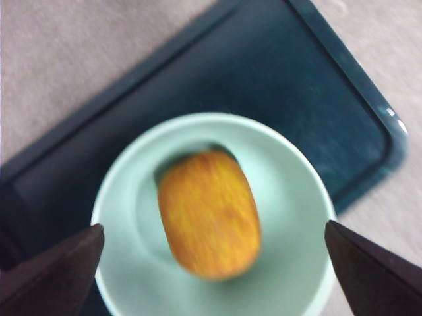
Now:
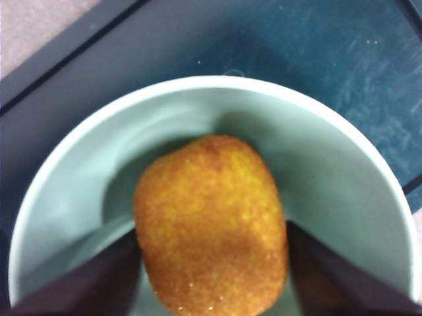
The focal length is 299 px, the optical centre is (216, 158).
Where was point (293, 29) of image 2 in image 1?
[262, 82]
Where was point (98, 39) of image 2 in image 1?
[133, 90]
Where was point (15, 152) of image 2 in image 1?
[73, 166]
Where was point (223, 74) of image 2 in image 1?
[217, 111]
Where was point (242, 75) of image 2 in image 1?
[230, 112]
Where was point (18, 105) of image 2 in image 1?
[77, 133]
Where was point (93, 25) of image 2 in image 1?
[131, 81]
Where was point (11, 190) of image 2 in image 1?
[68, 193]
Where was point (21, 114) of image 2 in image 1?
[79, 139]
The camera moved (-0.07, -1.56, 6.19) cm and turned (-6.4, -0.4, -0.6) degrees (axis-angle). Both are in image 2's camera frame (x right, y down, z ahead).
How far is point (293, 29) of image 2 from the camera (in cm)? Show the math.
Same point in image 1: (262, 82)
Lens distortion: small
Corrected for the turn = (262, 82) rotated by (6.4, 0.4, 0.6) degrees = (267, 46)
Disparity in x = 267 − 293 = -26 px
Pixels from centre = 267 − 216 = 51 px
Depth = (focal length × move right − pixels from centre × move ahead) ÷ disparity = (299 × (-0.07) − 51 × 6.19) ÷ (-26) = (-20.93 − 315.69) ÷ (-26) = -336.62 ÷ (-26) = 12.9 cm
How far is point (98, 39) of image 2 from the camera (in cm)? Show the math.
Same point in image 1: (133, 90)
Lens distortion: small
Corrected for the turn = (133, 90) rotated by (6.4, 0.4, 0.6) degrees = (133, 53)
Disparity in x = 133 − 98 = 35 px
Pixels from centre = 133 − 216 = -83 px
Depth = (focal length × move right − pixels from centre × move ahead) ÷ disparity = (299 × (-0.07) − (-83) × 6.19) ÷ 35 = (-20.93 − (-513.77)) ÷ 35 = 492.84 ÷ 35 = 14.1 cm
